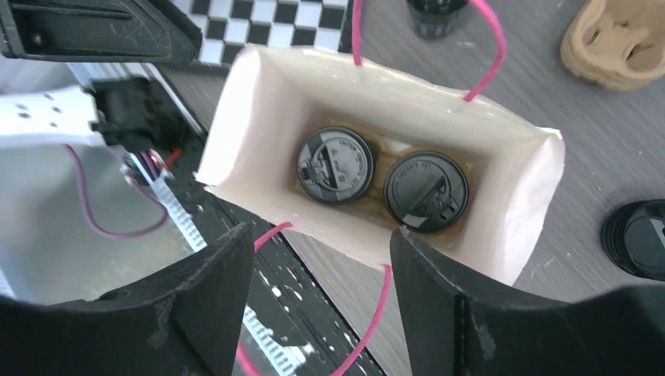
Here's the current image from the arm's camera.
[INFO] the black lid at <426, 187> separation from fingertips: 239 millimetres
[INFO] the cream paper bag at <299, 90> distance from fingertips: 208 millimetres
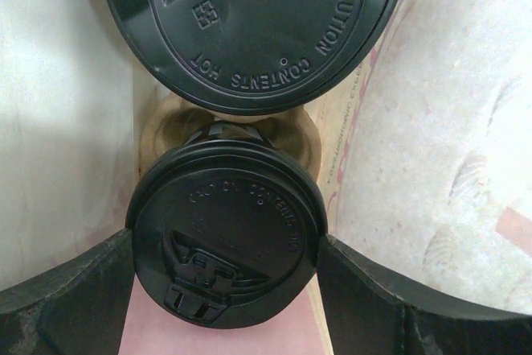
[INFO] the black lid at <226, 220> separation from fingertips: 13 millimetres
